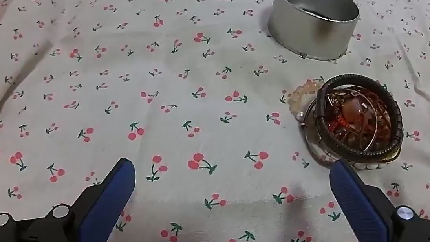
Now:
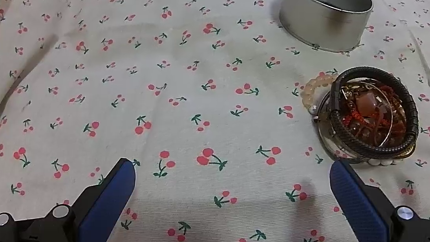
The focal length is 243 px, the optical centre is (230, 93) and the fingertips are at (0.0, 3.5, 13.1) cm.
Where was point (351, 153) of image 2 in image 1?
[336, 158]
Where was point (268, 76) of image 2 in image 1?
[256, 83]
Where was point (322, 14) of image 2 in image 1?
[310, 23]
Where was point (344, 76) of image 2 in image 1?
[330, 84]
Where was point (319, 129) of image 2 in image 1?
[306, 135]
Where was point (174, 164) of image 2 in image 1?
[166, 169]
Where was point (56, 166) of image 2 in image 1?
[52, 171]
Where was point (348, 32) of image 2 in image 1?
[335, 41]
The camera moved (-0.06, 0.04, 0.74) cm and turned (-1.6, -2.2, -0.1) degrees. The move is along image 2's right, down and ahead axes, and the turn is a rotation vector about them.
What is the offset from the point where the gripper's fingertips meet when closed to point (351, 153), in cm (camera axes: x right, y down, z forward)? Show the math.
Same point in image 1: (336, 158)
Lens distortion: too large to triangulate
Depth ≈ 15.0 cm
Right of the camera ≈ 8.4 cm
Down from the camera ≈ 4.2 cm
Offset = (right, down, depth) − fingertips = (8.4, 4.2, 15.0) − (0.0, 3.5, 13.1) = (8.4, 0.7, 1.9) cm
Between the fingers? no
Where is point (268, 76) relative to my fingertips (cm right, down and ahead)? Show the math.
Same point in image 1: (256, 83)
Lens distortion: small
With the camera's turn undone = (256, 83) rotated by (1.6, 2.2, 0.1) degrees = (266, 76)
Parallax in x = 266 − 268 = -2 px, too small to triangulate
Depth ≈ 20.9 cm
Right of the camera = (x − centre x) × depth / focal length = (268 − 230) × 20.9 / 243 = 3.3 cm
Down from the camera = (y − centre y) × depth / focal length = (76 − 93) × 20.9 / 243 = -1.5 cm
Offset = (right, down, depth) − fingertips = (3.3, -1.5, 20.9) − (0.0, 3.5, 13.1) = (3.3, -5.0, 7.8) cm
Between the fingers? no
